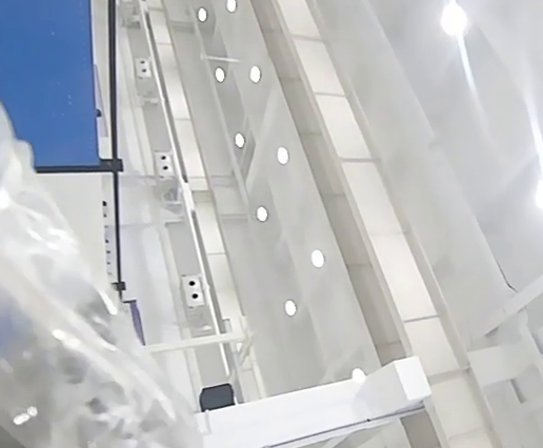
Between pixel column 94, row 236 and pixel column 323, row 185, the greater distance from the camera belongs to pixel column 323, row 185.
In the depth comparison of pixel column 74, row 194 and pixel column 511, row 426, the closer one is pixel column 74, row 194.
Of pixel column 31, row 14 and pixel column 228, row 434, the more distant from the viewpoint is pixel column 228, row 434.
